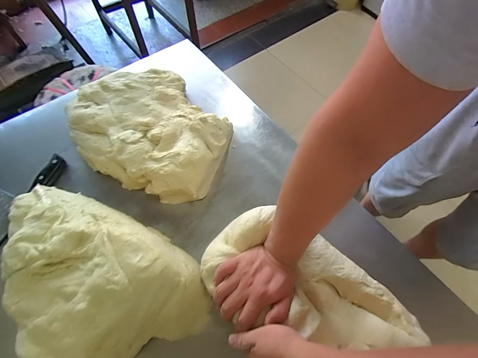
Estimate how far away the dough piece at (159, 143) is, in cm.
63.4
